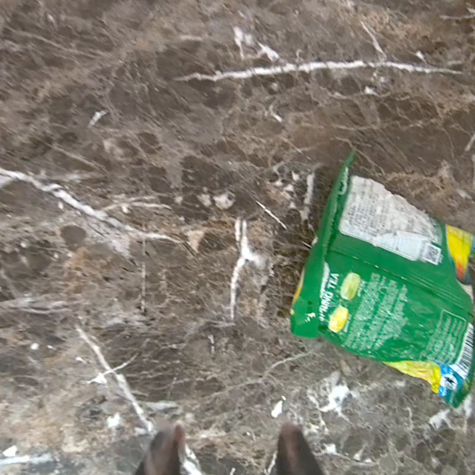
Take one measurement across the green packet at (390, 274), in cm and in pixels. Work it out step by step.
Physical size ≈ 12.4 cm
Edges: (315, 240), (473, 312)
Apparent size = √((473 - 315)² + (312 - 240)²) = 174 px
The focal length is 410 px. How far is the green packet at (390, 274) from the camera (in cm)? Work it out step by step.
Distance = focal length · physical size / apparent size = 410 · 12.4 / 174 = 29.2 cm
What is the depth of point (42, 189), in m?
0.280
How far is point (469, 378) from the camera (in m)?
0.291
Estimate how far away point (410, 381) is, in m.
0.319
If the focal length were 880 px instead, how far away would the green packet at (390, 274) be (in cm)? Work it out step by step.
Distance = focal length · physical size / apparent size = 880 · 12.4 / 174 = 62.7 cm
